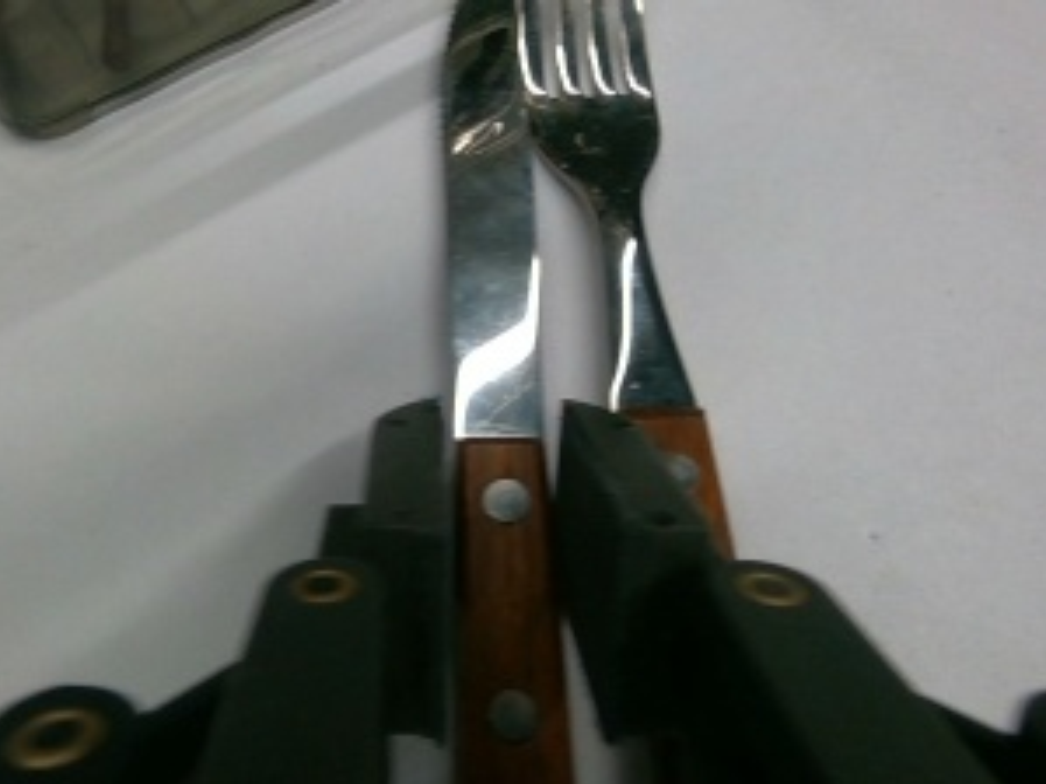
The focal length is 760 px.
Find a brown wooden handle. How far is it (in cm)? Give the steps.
Pixel: (512, 750)
Edges: (463, 640), (557, 640)
Apparent size = 557 - 463 = 94 px
True size ≈ 1.0 cm
Distance from the camera = focal length · true size / apparent size = 760 · 1.0 / 94 = 8.1 cm
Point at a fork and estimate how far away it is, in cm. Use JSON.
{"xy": [585, 64], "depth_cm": 14.1}
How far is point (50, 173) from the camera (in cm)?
13.5
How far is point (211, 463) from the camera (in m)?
0.115
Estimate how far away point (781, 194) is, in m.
0.132
